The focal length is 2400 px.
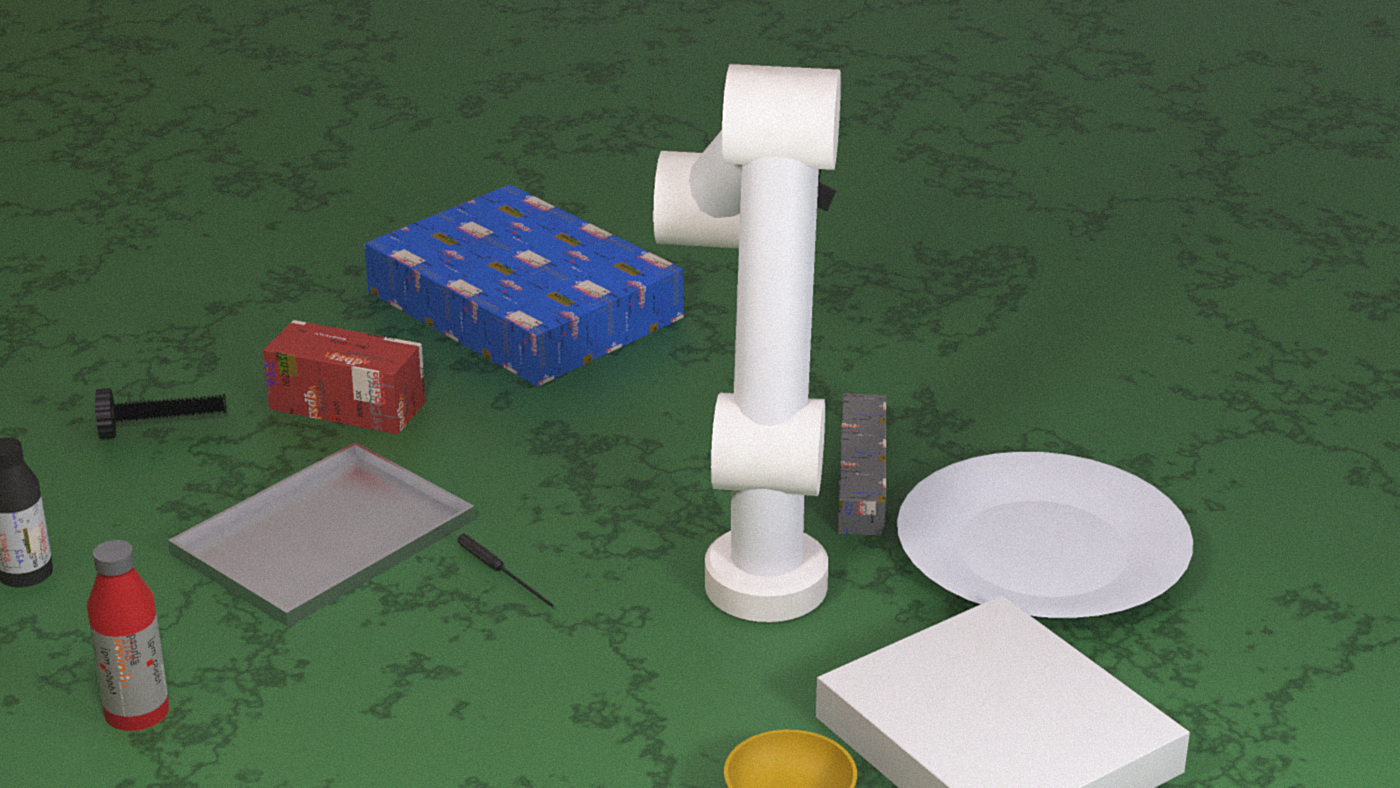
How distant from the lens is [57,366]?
242.2cm

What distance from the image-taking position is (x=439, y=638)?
2033 mm

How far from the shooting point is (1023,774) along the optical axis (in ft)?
5.966

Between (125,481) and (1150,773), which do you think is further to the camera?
(125,481)

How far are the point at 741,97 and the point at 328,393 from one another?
0.617 metres

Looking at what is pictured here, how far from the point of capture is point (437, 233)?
8.351 ft

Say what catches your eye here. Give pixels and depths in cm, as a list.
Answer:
- box (344, 376): 229.7 cm
- screwdriver (492, 561): 211.4 cm

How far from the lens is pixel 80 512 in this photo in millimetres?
2196

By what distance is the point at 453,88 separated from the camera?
3015 millimetres

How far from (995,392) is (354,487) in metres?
0.640

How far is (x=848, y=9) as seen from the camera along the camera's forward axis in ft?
10.635

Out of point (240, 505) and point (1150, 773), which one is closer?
point (1150, 773)

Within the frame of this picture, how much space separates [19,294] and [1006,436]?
1.058 m

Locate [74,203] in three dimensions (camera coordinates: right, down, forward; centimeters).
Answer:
(-71.4, -21.7, 273.7)

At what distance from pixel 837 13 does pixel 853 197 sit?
1.825ft

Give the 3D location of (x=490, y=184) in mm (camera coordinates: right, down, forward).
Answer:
(-243, -243, 2780)

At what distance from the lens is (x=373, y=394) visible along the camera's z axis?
229.6cm

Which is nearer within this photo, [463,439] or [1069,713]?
[1069,713]
